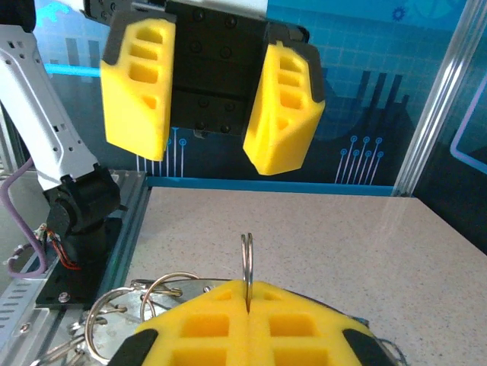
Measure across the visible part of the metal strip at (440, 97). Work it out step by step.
True size: about 5.6 cm
Edges: (430, 93), (451, 103)
Size in pixels = sqrt((451 - 430)^2 + (103 - 93)^2) = 23 px
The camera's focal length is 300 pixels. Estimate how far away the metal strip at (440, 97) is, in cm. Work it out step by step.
Depth = focal length * true size / size in pixels = 300 * 5.6 / 23 = 73.0 cm
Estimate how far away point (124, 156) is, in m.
0.74
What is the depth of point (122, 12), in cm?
13.0
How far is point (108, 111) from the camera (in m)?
0.12
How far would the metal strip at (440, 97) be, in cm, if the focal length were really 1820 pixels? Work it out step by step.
Depth = focal length * true size / size in pixels = 1820 * 5.6 / 23 = 443.1 cm
